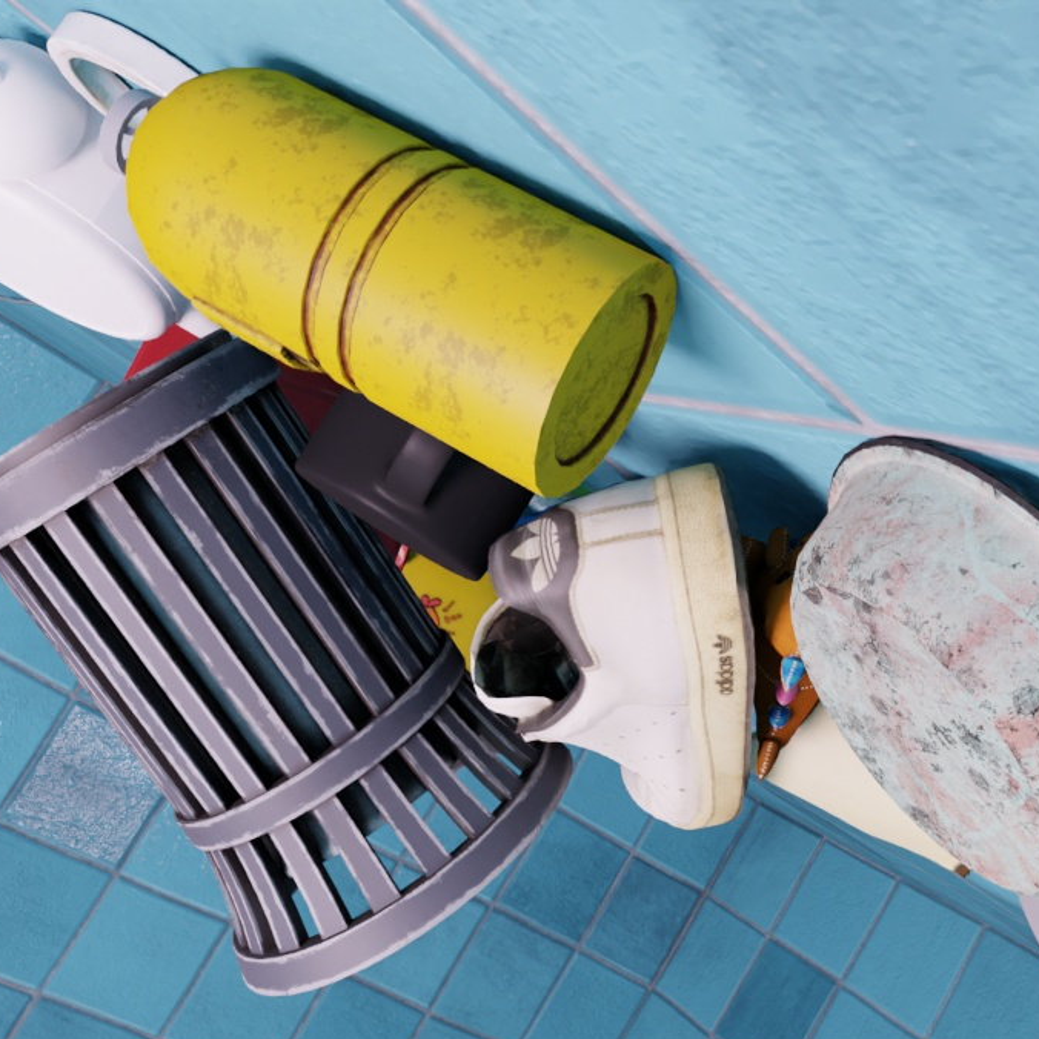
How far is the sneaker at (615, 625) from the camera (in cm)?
55.8
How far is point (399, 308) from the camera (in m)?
0.353
